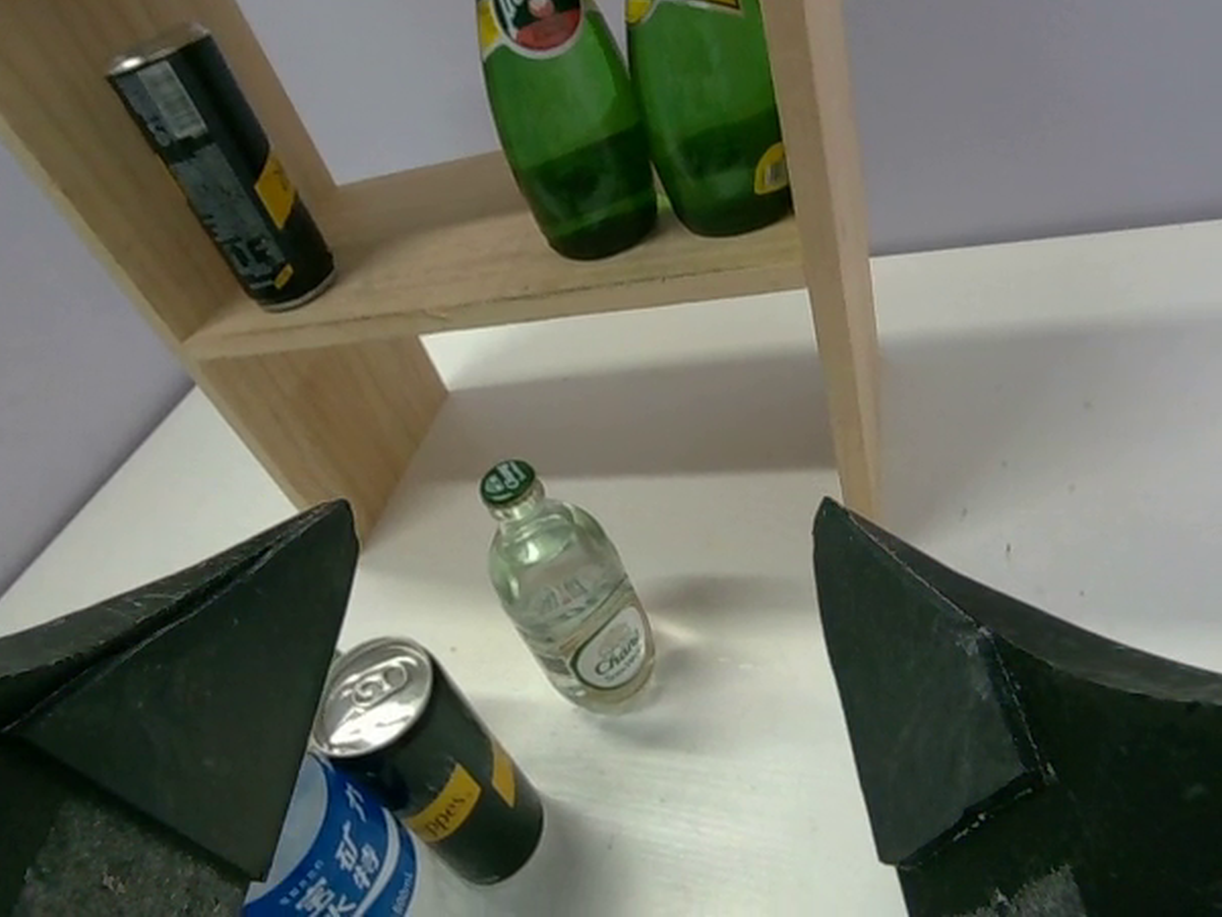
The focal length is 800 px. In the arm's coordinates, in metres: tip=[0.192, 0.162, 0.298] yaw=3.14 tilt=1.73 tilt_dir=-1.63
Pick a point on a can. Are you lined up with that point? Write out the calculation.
Can: at (173, 82)
Going straight down, the gripper lands: below the image
Gap right in the image ≈ -0.204 m
Gap up in the image ≈ 0.303 m
Image right, in the arm's axes = (cos(yaw), sin(yaw)) = (cos(3.14), sin(3.14)) = (-1.000, 0.002)
Image up, in the arm's axes = (-sin(yaw), cos(yaw)) = (-0.002, -1.000)
Move = gap right × image right + gap up × image up = -0.204 × (-1.000, 0.002) + 0.303 × (-0.002, -1.000) = (0.203, -0.303) m
Target = tip + move = (0.192, 0.162) + (0.203, -0.303) = (0.395, -0.141) m
Distance to move = √(0.203² + (-0.303)²) = 0.365 m
Lined up (within 0.02 m)? 0.365 ≥ 0.02, so no
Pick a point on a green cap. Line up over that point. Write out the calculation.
Green cap: at (513, 478)
Going straight down, the gripper lands: below the image
Gap right in the image ≈ -0.082 m
Gap up in the image ≈ 0.158 m
Image right, in the arm's axes = (cos(yaw), sin(yaw)) = (cos(3.14), sin(3.14)) = (-1.000, 0.002)
Image up, in the arm's axes = (-sin(yaw), cos(yaw)) = (-0.002, -1.000)
Move = gap right × image right + gap up × image up = -0.082 × (-1.000, 0.002) + 0.158 × (-0.002, -1.000) = (0.082, -0.158) m
Target = tip + move = (0.192, 0.162) + (0.082, -0.158) = (0.274, 0.004) m
Distance to move = √(0.082² + (-0.158)²) = 0.178 m
Lined up before the move (within 0.02 m)? 0.178 ≥ 0.02, so no
